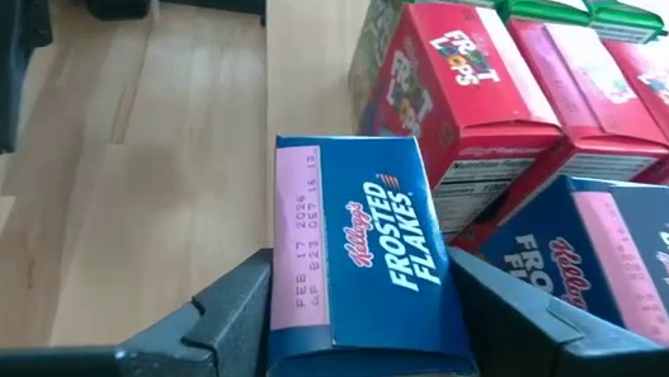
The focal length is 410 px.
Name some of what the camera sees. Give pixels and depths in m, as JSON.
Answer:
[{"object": "blue cereal box", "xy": [362, 264], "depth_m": 0.088}, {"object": "shelf", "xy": [306, 42], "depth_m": 0.330}, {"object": "red boxes", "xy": [457, 72], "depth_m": 0.151}]

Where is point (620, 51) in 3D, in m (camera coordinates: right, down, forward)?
(0.122, -0.058, 0.178)

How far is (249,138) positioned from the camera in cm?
32.1

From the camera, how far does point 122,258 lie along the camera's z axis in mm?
251

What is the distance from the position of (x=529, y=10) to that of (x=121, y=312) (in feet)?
0.87

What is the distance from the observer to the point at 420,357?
0.08 metres

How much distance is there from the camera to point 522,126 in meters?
0.14

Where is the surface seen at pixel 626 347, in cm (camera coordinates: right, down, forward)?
(4.1, 2.2, 5.8)

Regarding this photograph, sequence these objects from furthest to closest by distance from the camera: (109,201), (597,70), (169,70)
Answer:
(169,70)
(109,201)
(597,70)

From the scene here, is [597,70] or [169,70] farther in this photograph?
[169,70]

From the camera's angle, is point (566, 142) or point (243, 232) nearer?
point (566, 142)

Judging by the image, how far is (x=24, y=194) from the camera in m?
0.26

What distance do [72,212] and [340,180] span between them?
0.764 ft

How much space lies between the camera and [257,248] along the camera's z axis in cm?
27.4

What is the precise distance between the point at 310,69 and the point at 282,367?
0.27 m

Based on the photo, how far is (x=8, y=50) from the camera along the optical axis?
17.9 cm

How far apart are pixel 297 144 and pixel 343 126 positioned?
0.605ft

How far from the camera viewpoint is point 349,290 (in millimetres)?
85
